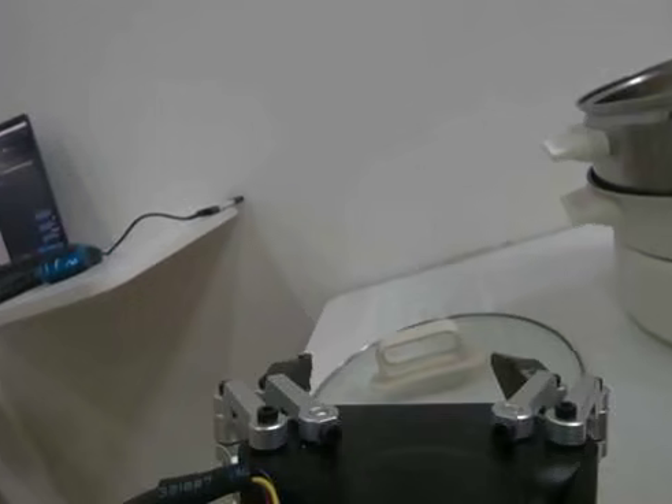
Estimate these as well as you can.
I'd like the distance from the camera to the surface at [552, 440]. Roughly 14.5cm.
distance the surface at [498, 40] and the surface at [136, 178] It comes to 63.3cm.
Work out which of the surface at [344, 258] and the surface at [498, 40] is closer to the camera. The nearer one is the surface at [498, 40].
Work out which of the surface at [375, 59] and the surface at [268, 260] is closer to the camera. The surface at [375, 59] is in front.
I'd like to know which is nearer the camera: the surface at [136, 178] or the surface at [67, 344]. The surface at [136, 178] is the nearer one.
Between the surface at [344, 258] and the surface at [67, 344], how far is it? roughly 59.5cm
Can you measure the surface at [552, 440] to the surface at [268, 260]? Looks like 69.4cm.
